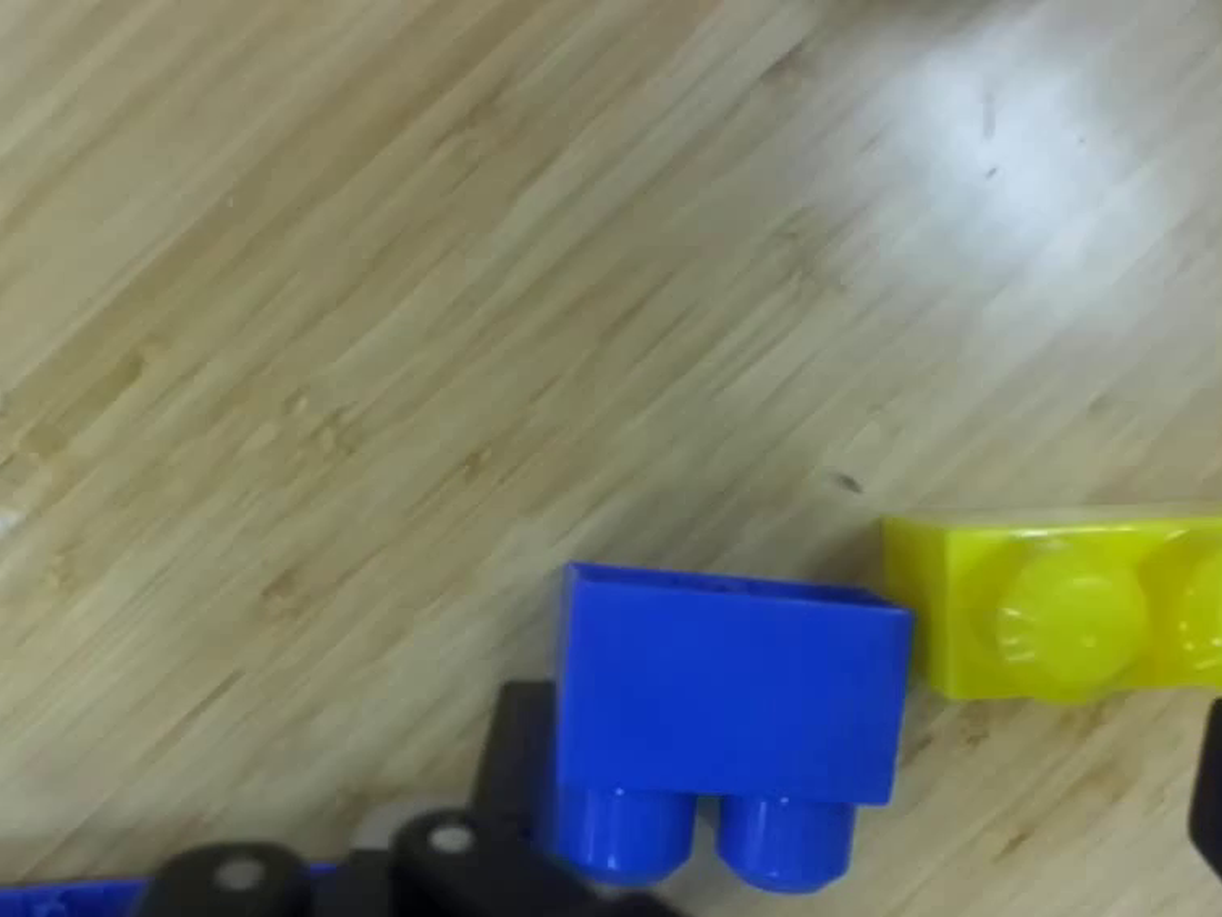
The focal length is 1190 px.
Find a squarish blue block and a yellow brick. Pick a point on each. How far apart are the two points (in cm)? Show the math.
Squarish blue block: at (737, 689), depth ~ 21.6 cm
Yellow brick: at (1158, 605), depth ~ 20.4 cm
Offset across the image ~ 7.3 cm
Depth offset = 21.6 - 20.4 = 1.2 cm
Total distance = sqrt(offset across the image**2 + depth offset**2) = sqrt(7.3**2 + 1.2**2) = 7.4 cm
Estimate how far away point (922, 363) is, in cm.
24.5
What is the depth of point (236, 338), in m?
0.224
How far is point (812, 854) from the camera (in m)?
0.225
